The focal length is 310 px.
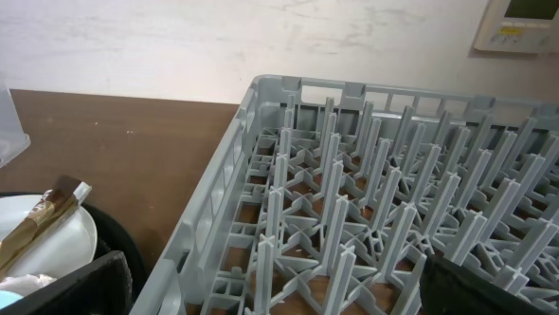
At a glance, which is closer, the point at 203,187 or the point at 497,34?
the point at 203,187

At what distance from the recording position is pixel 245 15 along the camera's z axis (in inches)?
20.97

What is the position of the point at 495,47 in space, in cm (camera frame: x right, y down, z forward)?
(38.2, -19.4, 54.6)

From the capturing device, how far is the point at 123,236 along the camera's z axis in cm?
29.1

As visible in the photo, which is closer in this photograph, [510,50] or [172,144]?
[172,144]

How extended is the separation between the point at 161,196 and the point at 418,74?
19.64 inches

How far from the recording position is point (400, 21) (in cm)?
53.3

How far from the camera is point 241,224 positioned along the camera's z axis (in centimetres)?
31.8

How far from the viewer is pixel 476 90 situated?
1.951 ft

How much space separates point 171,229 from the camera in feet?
1.08

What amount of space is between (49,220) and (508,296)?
0.33 metres

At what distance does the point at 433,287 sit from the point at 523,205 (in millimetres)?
396

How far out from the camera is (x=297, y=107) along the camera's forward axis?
0.49 metres

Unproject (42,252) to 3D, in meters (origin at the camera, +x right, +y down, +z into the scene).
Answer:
(-0.225, 0.090, 0.285)

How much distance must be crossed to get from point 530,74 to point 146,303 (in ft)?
2.36

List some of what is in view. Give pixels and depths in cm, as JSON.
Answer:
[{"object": "white wall panel", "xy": [532, 14], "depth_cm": 51.4}]

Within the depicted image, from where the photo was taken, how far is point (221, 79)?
0.59 meters

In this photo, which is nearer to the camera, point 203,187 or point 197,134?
point 203,187
